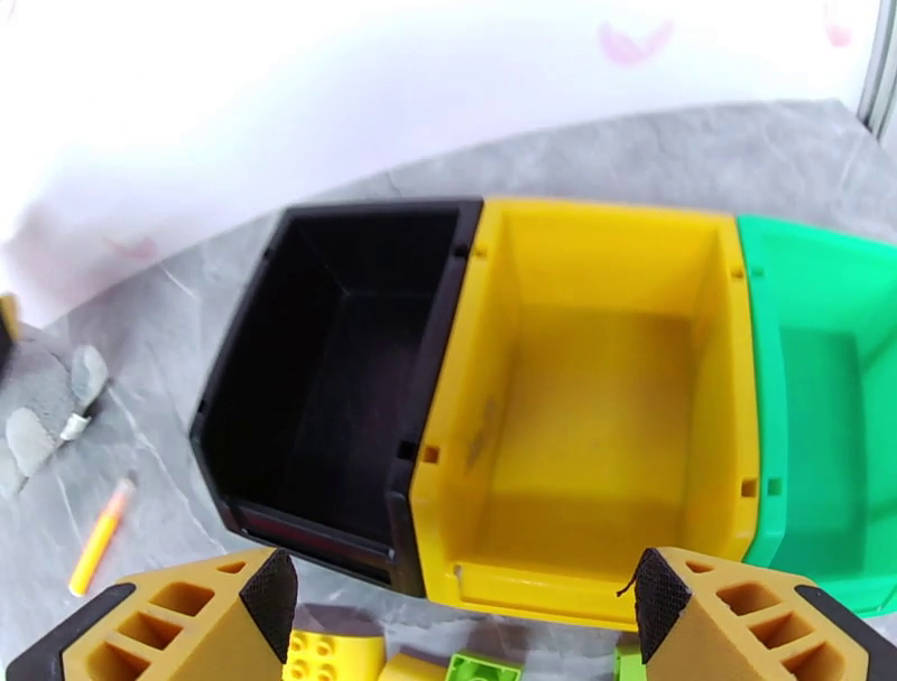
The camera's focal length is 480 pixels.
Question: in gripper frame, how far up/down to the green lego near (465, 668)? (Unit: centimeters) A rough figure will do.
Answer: 12 down

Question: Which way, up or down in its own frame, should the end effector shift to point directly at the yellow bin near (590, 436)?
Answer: down

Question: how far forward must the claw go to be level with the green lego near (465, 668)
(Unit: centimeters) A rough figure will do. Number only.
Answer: 3

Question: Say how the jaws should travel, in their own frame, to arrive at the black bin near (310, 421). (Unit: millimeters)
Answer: 91 left, 81 down, 162 forward

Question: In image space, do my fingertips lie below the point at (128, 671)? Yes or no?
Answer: No

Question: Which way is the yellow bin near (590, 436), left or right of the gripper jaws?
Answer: right

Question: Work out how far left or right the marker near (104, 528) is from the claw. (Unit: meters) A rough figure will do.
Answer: 0.28 left

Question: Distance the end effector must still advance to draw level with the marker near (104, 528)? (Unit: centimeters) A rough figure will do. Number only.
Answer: 11

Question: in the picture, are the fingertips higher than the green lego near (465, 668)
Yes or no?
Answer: Yes

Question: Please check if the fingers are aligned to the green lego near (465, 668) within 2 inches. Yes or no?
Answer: No

